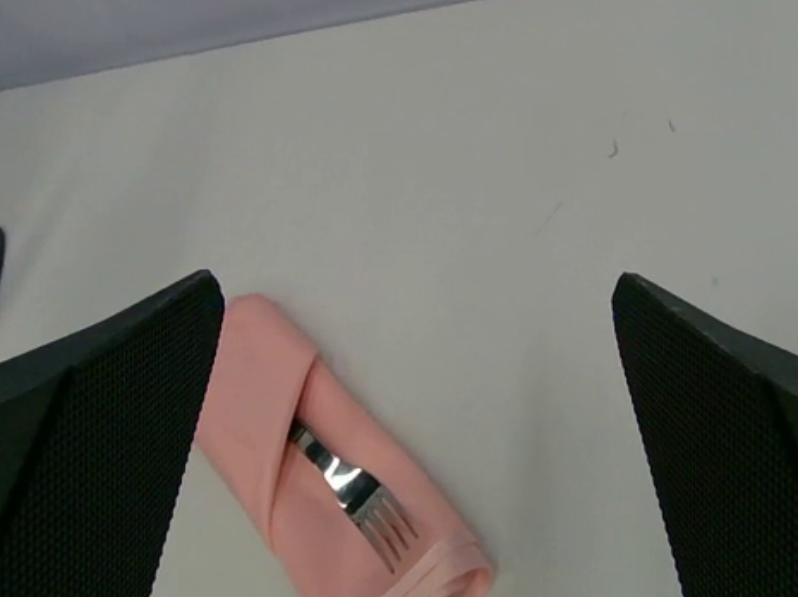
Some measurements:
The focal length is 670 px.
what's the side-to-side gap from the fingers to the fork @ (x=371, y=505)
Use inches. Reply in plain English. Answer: The off-center distance of the fork @ (x=371, y=505) from the gripper centerline is 1.0 inches left.
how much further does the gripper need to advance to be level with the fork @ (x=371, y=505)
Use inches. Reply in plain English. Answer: The axial distance from the jaws to the fork @ (x=371, y=505) is 0.9 inches.
